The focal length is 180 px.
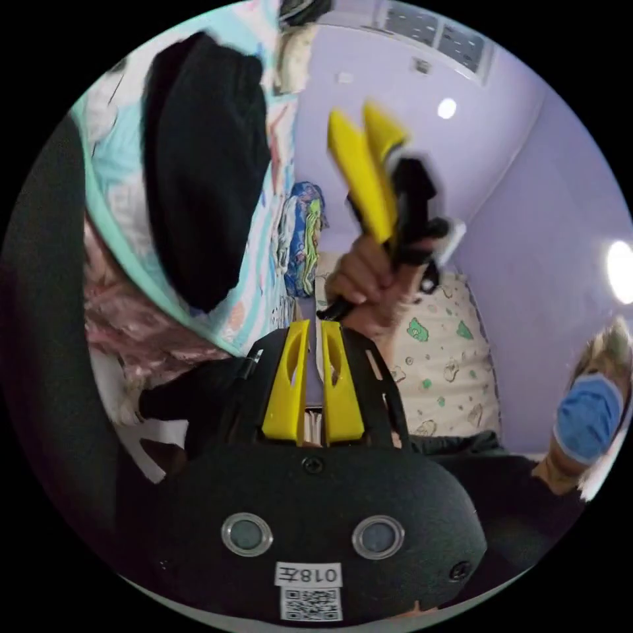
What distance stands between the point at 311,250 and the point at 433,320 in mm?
2041

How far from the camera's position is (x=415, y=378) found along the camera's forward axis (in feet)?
7.047

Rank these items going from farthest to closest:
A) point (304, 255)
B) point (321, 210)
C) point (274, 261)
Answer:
point (321, 210) > point (304, 255) > point (274, 261)

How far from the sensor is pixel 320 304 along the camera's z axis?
2.194 m

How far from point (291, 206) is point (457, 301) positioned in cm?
303.3

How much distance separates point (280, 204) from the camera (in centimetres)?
123.1

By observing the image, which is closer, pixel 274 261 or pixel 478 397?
pixel 274 261

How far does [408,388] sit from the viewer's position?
82.43 inches

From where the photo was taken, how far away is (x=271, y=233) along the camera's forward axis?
3.645ft

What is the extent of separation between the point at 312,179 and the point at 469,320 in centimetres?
339.9

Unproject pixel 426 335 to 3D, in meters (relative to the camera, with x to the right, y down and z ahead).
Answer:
(1.528, 0.190, 2.389)

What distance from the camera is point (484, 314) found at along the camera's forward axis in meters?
2.559

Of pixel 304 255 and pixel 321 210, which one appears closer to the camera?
pixel 304 255

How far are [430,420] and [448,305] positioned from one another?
1832mm

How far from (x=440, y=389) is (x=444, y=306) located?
51.95 inches

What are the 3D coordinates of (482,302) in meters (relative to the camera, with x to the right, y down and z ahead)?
(3.009, -0.373, 2.600)

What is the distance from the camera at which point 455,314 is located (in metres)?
2.603

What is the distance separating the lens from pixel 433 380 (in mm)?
2162

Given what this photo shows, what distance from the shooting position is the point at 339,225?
3.025m

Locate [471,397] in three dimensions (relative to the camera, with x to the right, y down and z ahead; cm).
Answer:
(229.8, 112.8, 210.3)

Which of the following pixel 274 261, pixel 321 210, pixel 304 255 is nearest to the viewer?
pixel 274 261

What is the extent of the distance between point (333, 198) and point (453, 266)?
107.53 inches

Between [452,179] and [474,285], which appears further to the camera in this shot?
[474,285]
